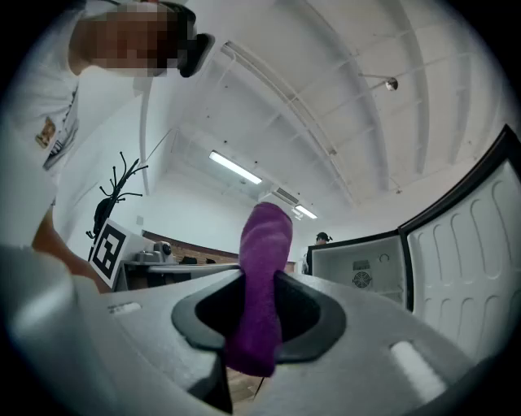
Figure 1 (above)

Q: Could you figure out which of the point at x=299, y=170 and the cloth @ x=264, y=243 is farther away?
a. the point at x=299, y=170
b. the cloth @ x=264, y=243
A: a
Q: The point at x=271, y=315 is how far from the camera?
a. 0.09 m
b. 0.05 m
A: a
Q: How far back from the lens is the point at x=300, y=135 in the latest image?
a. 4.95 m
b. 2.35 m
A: b
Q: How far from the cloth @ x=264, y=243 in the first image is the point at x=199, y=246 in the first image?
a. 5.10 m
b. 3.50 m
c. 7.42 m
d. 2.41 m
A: b
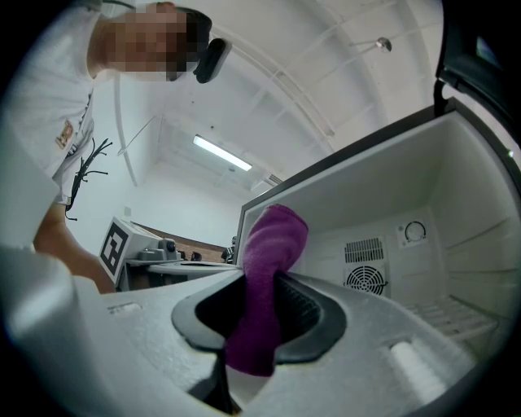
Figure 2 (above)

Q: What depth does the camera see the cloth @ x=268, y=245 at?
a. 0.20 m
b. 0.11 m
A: b
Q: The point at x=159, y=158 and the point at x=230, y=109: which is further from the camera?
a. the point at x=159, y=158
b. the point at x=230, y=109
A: a
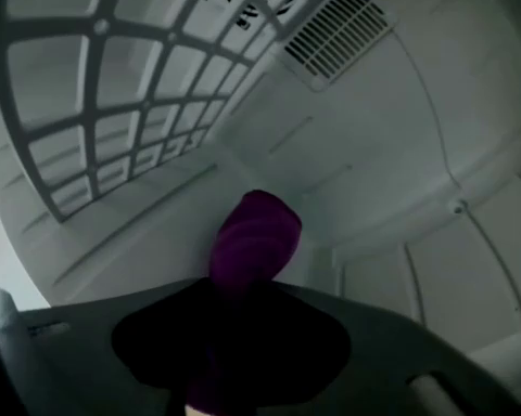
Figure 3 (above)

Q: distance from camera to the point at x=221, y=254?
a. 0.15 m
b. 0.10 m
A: b
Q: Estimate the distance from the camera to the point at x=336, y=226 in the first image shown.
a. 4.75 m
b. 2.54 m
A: a
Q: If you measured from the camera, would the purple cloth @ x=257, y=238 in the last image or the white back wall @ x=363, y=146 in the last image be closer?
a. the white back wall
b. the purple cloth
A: b
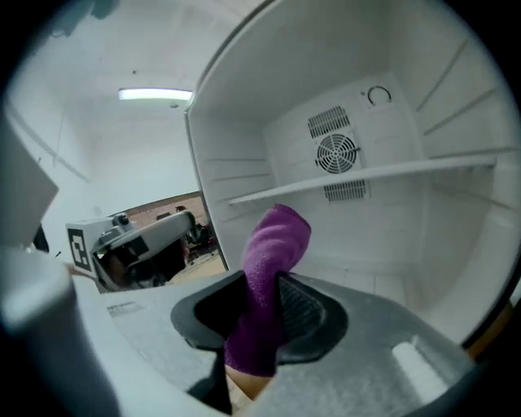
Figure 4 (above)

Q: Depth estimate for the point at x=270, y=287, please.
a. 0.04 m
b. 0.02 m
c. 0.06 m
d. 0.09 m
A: d
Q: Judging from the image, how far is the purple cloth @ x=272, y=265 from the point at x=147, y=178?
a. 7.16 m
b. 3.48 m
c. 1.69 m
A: b
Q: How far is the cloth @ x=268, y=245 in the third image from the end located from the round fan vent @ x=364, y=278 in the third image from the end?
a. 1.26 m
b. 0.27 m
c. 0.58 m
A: b
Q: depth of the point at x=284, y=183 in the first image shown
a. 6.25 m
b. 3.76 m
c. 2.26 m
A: b
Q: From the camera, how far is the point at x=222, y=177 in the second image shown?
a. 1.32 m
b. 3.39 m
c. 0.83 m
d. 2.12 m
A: b
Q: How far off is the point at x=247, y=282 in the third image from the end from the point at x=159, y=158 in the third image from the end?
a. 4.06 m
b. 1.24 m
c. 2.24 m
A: a
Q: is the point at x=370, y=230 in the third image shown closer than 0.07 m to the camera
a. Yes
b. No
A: b
